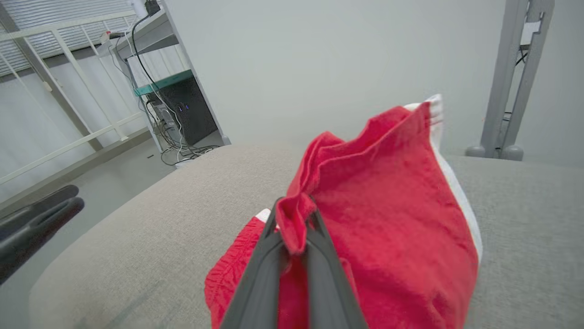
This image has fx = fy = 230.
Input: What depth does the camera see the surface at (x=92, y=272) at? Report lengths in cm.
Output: 31.1
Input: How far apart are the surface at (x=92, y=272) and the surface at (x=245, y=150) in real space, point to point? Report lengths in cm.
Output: 35.9
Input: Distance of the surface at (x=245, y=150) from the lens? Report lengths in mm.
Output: 549
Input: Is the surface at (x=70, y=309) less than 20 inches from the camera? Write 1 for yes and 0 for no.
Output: 1
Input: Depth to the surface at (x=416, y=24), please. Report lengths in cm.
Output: 46.5
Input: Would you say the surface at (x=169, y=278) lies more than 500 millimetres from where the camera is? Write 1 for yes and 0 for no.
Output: 0
